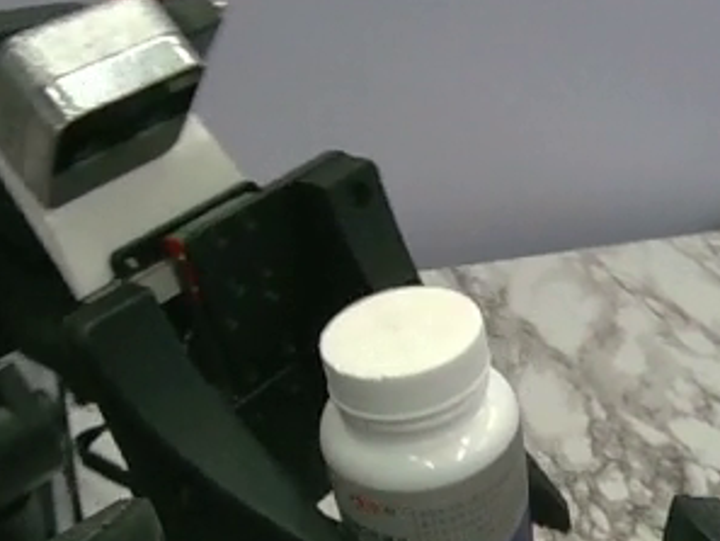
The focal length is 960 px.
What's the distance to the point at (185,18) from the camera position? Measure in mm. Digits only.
249
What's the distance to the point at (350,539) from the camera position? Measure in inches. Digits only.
9.3
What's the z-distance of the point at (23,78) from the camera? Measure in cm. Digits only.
21.9
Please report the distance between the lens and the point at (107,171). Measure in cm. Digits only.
25.1
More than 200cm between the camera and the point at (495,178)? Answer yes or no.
no
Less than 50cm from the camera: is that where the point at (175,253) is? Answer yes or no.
yes
